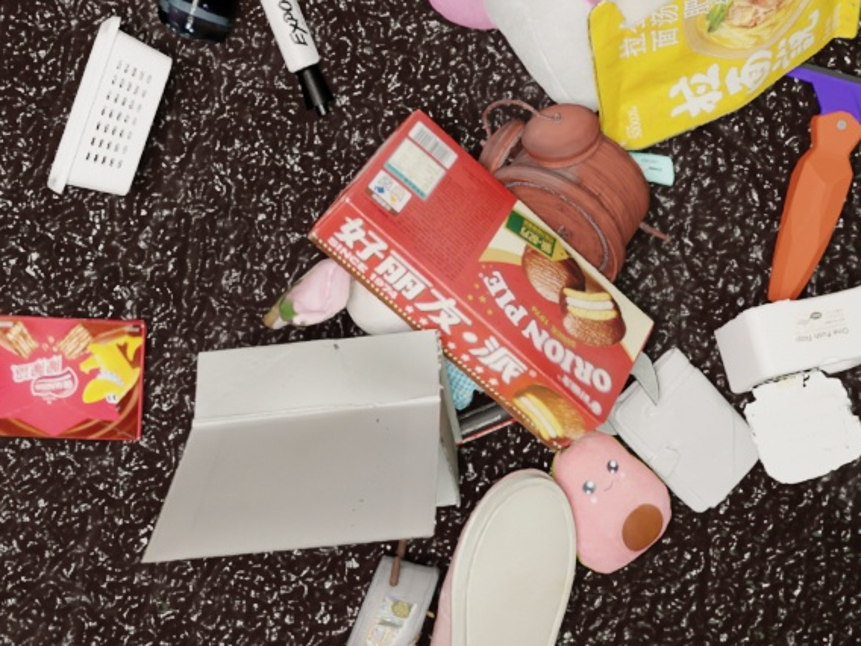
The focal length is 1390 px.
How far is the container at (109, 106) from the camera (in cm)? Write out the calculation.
Endpoints: (118, 18), (59, 193)
Actual size ≈ 13.3 cm
Apparent size = √((118 − 59)² + (193 − 18)²) = 185 px
Distance = focal length × actual size / apparent size = 1390 × 13.3 / 185 = 99.9 cm
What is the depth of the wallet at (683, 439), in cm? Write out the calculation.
Endpoints: (629, 386), (731, 492)
Actual size ≈ 11.6 cm
Apparent size = √((731 − 629)² + (492 − 386)²) = 147 px
Distance = focal length × actual size / apparent size = 1390 × 11.6 / 147 = 109.7 cm
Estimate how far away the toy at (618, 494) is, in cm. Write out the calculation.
Endpoints: (592, 432), (631, 563)
Actual size ≈ 10.6 cm
Apparent size = √((631 − 592)² + (563 − 432)²) = 137 px
Distance = focal length × actual size / apparent size = 1390 × 10.6 / 137 = 107.5 cm
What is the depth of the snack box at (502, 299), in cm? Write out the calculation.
Endpoints: (359, 171), (618, 397)
Actual size ≈ 24.1 cm
Apparent size = √((618 − 359)² + (397 − 171)²) = 344 px
Distance = focal length × actual size / apparent size = 1390 × 24.1 / 344 = 97.4 cm
